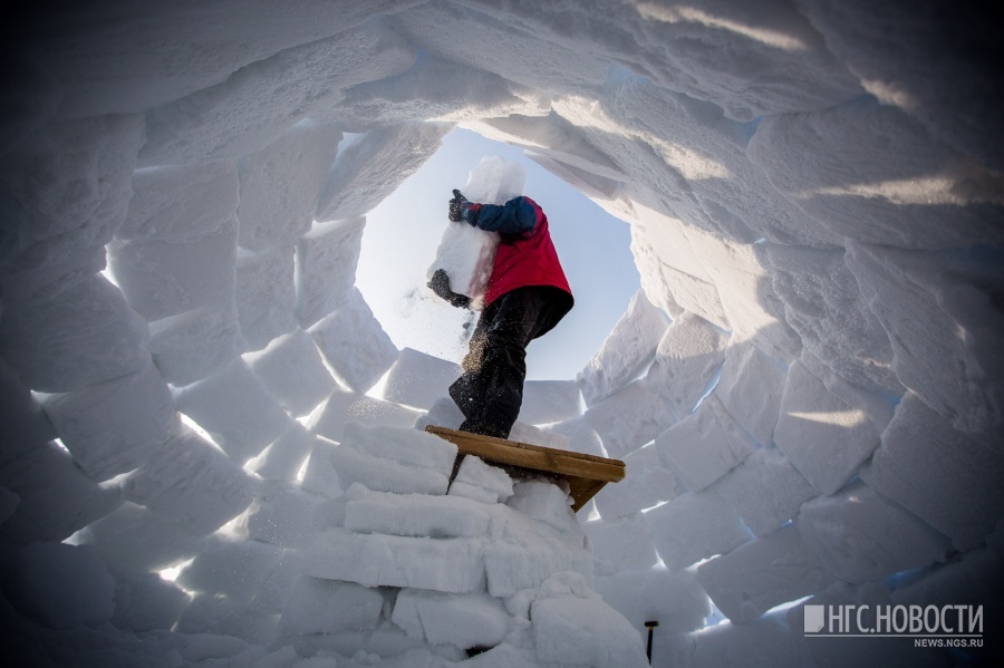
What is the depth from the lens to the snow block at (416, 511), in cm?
117.2
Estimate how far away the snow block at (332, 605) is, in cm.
110.8
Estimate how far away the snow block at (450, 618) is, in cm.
106.7
